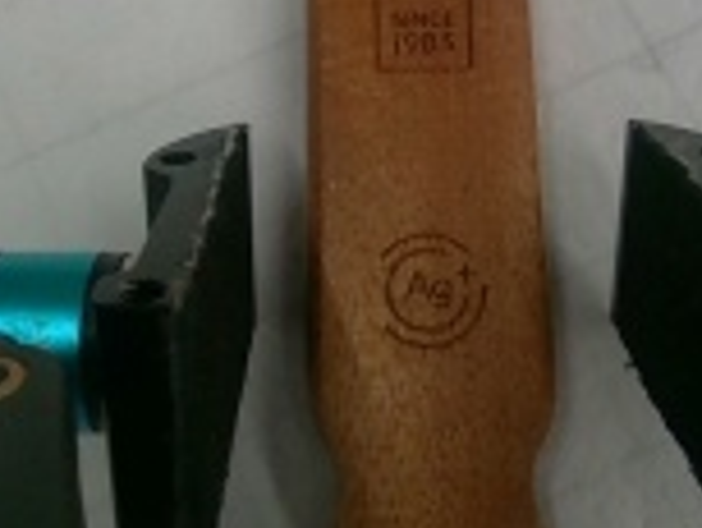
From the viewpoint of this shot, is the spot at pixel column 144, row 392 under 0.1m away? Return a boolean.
True
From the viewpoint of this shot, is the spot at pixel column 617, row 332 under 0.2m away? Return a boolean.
True
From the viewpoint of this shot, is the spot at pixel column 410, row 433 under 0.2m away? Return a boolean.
True
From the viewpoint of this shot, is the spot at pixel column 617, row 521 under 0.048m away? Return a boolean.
False
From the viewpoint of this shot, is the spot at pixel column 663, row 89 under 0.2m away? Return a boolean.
True
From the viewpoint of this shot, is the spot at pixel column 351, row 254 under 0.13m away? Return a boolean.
True
